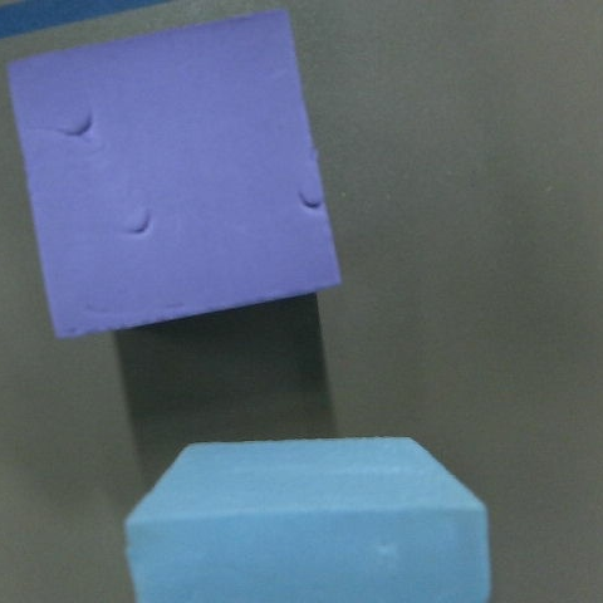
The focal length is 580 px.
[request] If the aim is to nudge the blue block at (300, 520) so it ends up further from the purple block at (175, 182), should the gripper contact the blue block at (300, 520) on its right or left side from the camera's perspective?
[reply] left
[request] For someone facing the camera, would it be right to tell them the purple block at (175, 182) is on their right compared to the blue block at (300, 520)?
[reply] yes
